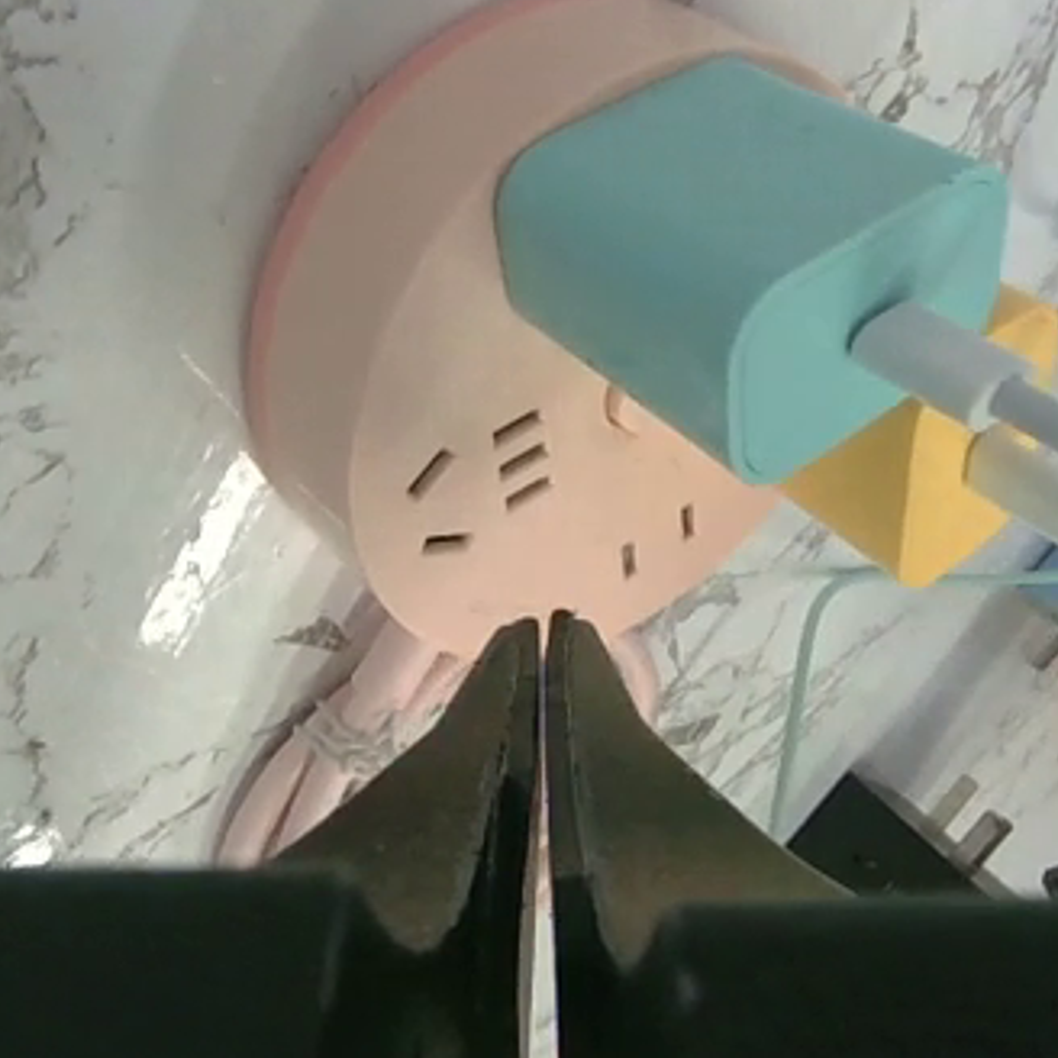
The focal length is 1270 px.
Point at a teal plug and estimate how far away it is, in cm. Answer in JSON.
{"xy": [704, 233], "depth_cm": 13.0}
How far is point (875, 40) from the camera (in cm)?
22.2
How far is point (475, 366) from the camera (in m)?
0.164
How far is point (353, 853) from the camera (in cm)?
8.1
